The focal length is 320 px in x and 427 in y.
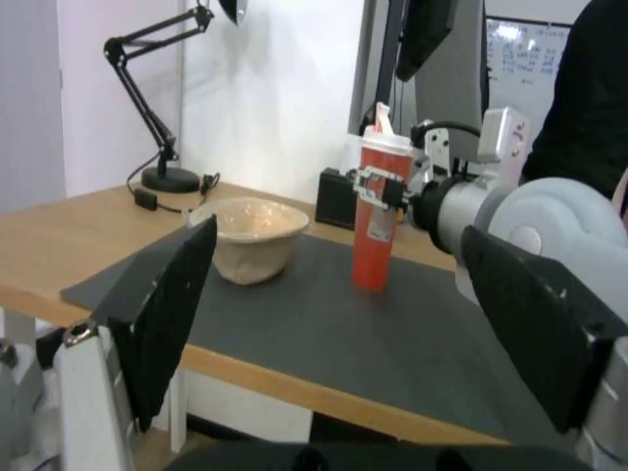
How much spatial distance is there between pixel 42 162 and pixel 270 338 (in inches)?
40.87

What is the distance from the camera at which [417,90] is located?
6.635ft

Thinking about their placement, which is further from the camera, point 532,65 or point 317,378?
point 532,65

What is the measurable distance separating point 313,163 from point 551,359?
35.22 inches

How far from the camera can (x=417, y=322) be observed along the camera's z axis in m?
0.459

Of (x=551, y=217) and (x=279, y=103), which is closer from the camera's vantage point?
(x=551, y=217)

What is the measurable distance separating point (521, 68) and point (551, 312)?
122.81 inches

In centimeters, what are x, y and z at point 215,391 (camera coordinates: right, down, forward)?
(-36.4, 44.2, 119.5)

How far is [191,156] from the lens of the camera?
3.356 ft

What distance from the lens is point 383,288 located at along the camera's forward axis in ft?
1.767

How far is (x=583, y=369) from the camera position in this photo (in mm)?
74

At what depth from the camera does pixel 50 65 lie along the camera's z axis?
3.176 ft

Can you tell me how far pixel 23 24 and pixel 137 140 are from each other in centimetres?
35.2

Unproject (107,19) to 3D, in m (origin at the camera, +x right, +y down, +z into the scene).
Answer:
(-0.618, -0.489, 0.952)

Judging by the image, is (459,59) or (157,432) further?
(459,59)

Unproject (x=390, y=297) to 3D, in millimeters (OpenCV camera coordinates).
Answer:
(127, 75, 510)

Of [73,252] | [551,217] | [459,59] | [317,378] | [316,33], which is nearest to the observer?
[551,217]

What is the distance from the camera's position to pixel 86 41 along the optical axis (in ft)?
3.191

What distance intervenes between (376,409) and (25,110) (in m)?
1.155

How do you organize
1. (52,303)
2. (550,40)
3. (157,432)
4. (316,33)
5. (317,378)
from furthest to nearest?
(550,40) > (157,432) > (316,33) > (52,303) > (317,378)

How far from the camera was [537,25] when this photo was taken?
2.467 m

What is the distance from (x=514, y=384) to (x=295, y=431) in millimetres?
956

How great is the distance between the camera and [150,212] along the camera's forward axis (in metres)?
0.657
